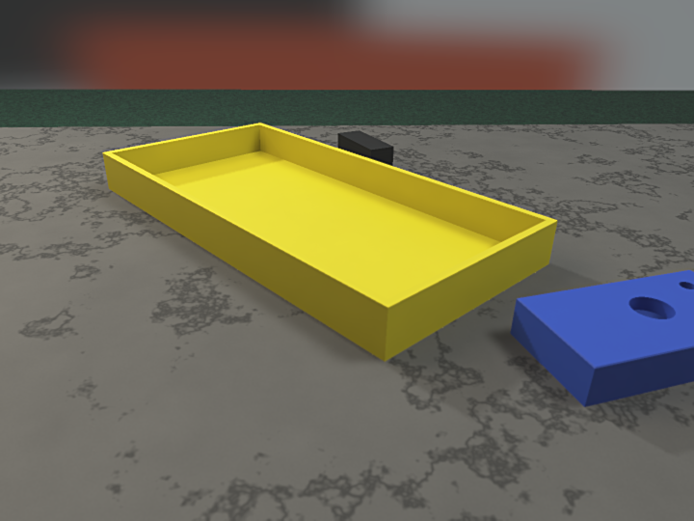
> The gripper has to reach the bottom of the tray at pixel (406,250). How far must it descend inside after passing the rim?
2.5 cm
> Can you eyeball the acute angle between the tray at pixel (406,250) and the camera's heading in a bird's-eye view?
44 deg
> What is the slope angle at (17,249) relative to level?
0 deg
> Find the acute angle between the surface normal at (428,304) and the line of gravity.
90 deg
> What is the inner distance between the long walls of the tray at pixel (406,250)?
14.0 cm
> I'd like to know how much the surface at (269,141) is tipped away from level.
90 deg
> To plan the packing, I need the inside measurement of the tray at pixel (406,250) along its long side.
29.2 cm
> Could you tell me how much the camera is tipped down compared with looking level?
27 deg
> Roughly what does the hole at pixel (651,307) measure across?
2.0 cm
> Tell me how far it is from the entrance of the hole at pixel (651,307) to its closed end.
0.8 cm
